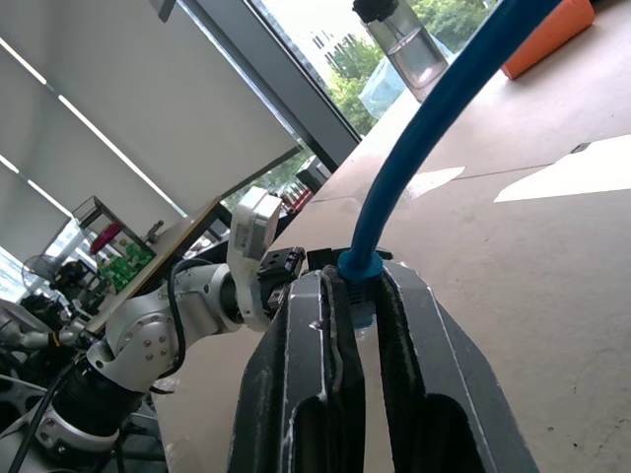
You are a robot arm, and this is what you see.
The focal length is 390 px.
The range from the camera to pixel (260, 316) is 308 mm.
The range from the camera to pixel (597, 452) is 153 mm.
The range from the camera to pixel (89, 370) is 312 mm.
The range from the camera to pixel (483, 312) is 245 mm.
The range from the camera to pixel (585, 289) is 207 mm.
